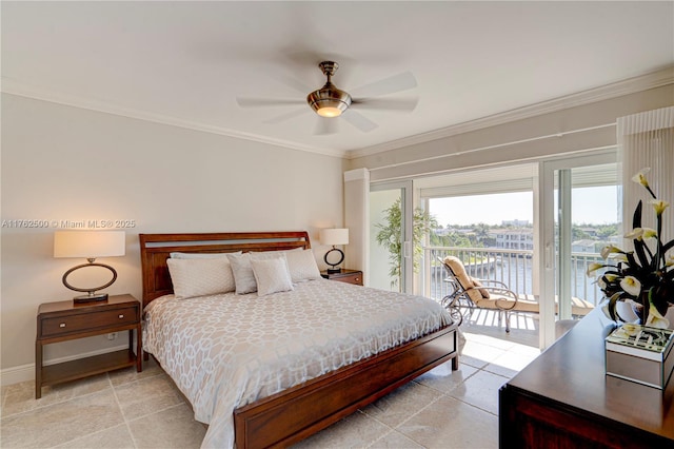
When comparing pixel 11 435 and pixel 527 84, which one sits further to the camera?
pixel 527 84

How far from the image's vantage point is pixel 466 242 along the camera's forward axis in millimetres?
5879

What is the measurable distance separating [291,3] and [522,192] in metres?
4.79

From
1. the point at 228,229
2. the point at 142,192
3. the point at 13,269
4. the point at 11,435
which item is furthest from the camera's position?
the point at 228,229

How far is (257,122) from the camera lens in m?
3.85

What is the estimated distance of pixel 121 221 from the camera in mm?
3330

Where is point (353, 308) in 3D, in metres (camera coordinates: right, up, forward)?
(0.14, -0.70, 2.72)

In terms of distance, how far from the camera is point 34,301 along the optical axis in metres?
2.91

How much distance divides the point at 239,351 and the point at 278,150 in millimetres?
3297

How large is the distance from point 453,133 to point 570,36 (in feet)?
6.33

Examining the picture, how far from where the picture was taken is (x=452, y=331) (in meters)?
3.01

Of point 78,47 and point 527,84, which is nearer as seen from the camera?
point 78,47

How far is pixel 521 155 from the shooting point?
3566 mm

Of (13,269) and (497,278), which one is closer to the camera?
(13,269)

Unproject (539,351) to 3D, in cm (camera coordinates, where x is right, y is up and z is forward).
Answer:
(216, -135, 346)

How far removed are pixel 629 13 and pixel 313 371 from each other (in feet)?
9.37

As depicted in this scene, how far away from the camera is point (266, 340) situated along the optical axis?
6.49ft

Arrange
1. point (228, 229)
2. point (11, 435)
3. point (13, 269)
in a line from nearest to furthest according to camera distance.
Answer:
point (11, 435) < point (13, 269) < point (228, 229)

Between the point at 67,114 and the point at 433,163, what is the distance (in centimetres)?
407

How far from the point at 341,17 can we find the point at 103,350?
12.0 feet

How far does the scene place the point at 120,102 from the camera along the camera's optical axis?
3.21 m

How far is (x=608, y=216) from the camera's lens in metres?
3.11

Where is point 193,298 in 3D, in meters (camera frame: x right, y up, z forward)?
(-1.37, -0.71, 3.10)
